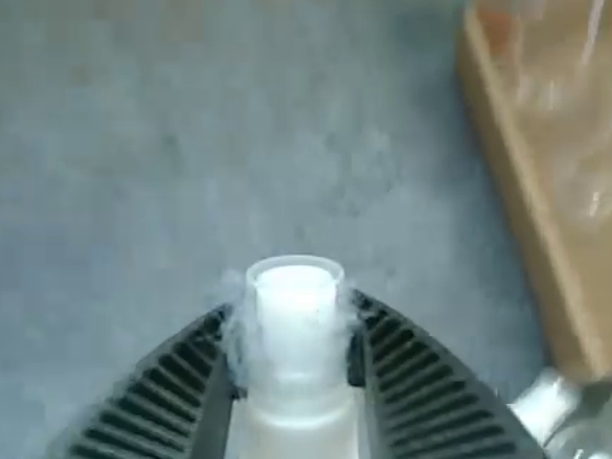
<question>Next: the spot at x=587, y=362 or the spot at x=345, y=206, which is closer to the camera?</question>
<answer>That's the spot at x=587, y=362.</answer>
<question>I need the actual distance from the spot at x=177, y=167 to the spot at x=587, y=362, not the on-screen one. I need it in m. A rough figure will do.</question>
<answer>~0.19m</answer>
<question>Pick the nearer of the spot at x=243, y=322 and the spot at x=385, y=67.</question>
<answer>It looks like the spot at x=243, y=322 is nearer.</answer>
